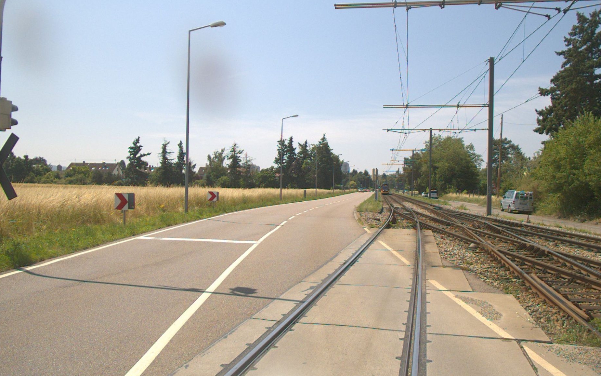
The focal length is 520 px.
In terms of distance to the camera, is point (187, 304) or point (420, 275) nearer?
point (187, 304)

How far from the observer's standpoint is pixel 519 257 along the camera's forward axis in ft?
44.0

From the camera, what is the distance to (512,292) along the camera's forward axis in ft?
26.8

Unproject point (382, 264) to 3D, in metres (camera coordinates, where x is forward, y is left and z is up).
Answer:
(10.95, -1.70, -1.52)

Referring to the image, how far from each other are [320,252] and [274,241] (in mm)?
2345

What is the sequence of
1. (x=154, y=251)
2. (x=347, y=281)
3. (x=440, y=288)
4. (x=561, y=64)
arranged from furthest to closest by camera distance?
1. (x=561, y=64)
2. (x=154, y=251)
3. (x=347, y=281)
4. (x=440, y=288)

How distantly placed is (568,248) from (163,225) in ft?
43.6

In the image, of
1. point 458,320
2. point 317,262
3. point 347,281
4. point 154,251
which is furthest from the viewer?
point 154,251

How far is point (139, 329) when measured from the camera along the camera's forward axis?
228 inches

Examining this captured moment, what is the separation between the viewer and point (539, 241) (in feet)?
58.2

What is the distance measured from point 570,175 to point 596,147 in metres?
2.47

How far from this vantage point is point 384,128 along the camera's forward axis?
38.6 m

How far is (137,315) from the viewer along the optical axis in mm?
6304

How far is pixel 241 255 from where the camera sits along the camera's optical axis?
1185 cm

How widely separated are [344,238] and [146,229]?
629cm

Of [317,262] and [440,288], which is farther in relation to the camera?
[317,262]

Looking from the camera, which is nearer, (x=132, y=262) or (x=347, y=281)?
(x=347, y=281)

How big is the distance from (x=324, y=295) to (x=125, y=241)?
26.2 ft

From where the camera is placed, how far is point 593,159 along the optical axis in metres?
33.0

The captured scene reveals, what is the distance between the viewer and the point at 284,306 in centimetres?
702

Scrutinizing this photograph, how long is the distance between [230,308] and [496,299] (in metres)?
3.83

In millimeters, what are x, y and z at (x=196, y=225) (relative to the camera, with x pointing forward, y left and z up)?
(19662, 3884, -1343)

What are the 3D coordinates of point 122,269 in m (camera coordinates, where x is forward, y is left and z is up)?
(9.63, 3.26, -1.42)
